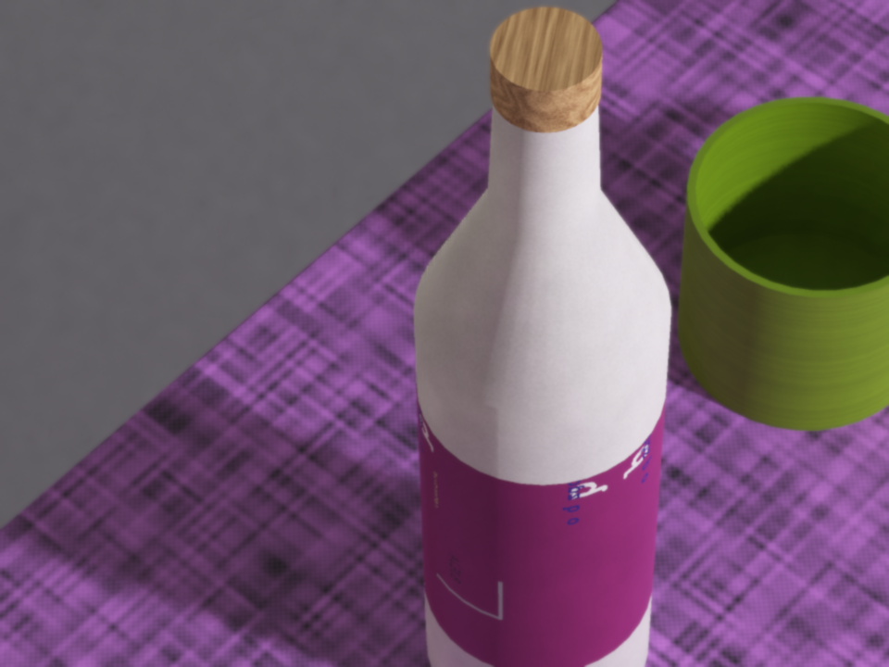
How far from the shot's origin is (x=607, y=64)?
4.064 ft

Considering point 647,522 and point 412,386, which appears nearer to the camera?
point 647,522

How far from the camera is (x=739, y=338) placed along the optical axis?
3.619ft

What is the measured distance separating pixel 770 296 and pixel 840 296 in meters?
0.024

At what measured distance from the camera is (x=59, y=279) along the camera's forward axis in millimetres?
2268

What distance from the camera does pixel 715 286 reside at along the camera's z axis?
1.094 meters

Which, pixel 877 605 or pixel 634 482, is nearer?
pixel 634 482

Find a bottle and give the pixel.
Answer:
(541,383)

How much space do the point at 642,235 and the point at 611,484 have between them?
25.2 cm

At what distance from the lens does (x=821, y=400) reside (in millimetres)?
1118

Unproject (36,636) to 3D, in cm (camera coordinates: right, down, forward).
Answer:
(-14.0, 10.4, 108.6)

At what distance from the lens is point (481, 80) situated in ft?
7.793

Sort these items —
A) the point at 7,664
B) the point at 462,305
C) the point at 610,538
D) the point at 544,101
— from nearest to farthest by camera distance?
1. the point at 544,101
2. the point at 462,305
3. the point at 610,538
4. the point at 7,664

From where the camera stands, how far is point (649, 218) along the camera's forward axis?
1.192 m

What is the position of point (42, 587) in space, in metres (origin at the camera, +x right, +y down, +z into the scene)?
(-0.140, 0.088, 1.098)

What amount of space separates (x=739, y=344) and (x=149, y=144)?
4.219ft

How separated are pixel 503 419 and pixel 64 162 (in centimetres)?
145.6

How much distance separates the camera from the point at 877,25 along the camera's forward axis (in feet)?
4.096
